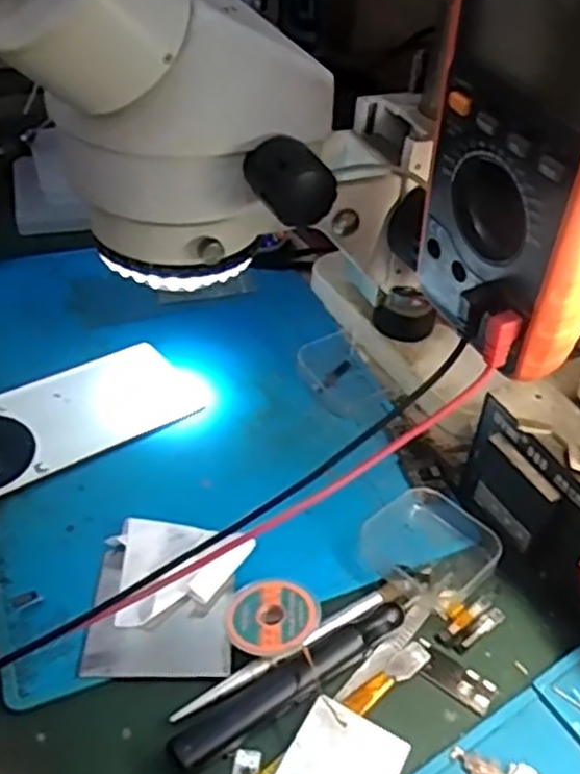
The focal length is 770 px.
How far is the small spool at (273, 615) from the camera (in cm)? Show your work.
Edge pixels: (225, 619), (320, 619)
Real size: about 4.6 cm
Size in pixels = 320 - 225 = 95 px
Distance = focal length * real size / size in pixels = 770 * 4.6 / 95 = 37.3 cm
